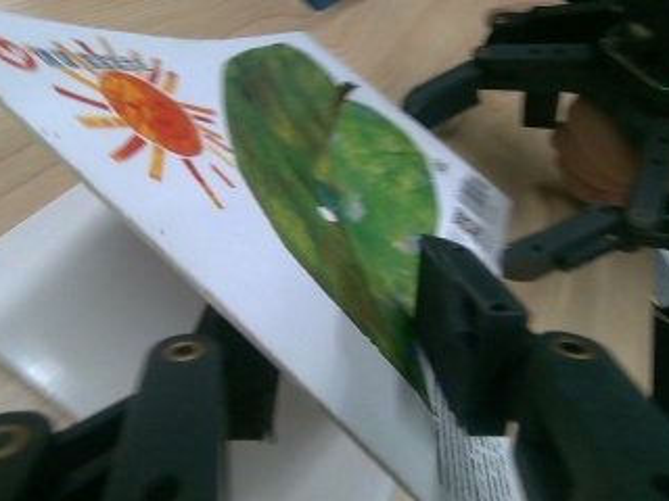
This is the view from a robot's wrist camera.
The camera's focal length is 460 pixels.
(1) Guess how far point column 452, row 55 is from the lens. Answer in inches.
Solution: 12.2 in.
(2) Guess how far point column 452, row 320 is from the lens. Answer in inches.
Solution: 3.3 in.
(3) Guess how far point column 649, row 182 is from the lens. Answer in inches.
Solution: 6.8 in.
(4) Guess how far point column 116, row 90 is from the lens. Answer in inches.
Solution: 3.4 in.
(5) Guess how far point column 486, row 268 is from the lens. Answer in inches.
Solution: 3.6 in.
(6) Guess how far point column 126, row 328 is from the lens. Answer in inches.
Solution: 5.0 in.
